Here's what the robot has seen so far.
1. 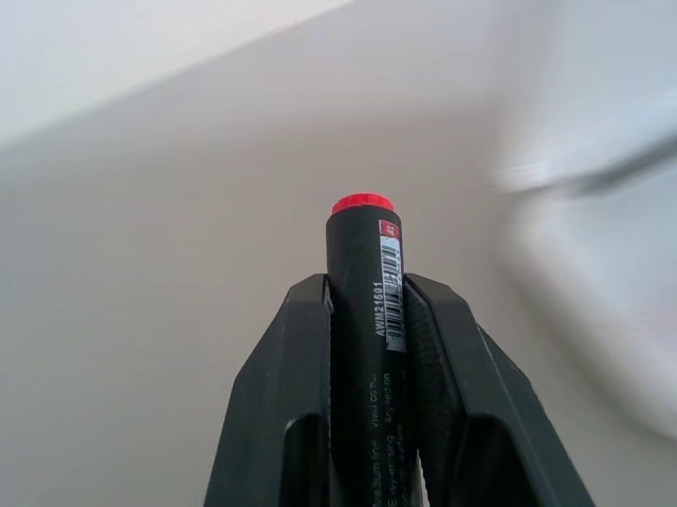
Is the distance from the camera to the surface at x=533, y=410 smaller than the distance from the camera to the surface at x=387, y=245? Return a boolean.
True

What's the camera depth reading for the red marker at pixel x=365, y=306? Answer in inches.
About 3.3 inches

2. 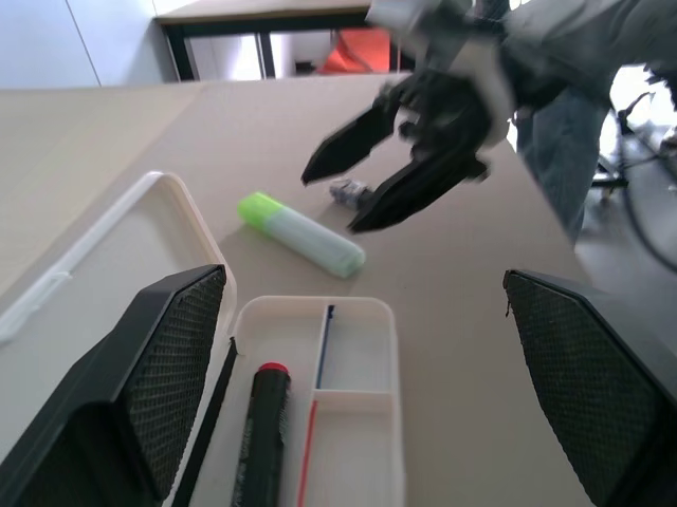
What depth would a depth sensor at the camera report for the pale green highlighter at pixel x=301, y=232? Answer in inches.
About 11.3 inches

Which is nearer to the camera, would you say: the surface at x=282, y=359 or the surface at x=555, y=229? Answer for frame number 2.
The surface at x=282, y=359

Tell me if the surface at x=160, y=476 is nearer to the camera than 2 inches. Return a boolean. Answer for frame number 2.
False

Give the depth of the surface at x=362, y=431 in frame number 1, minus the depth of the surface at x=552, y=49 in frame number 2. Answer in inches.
-5.9 inches

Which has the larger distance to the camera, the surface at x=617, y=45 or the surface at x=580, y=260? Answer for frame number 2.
The surface at x=580, y=260

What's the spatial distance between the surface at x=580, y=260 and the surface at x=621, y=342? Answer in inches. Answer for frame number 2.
About 9.1 inches

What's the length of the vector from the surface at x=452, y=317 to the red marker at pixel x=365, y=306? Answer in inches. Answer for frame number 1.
About 0.7 inches

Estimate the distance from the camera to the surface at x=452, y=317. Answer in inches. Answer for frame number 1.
About 2.9 inches

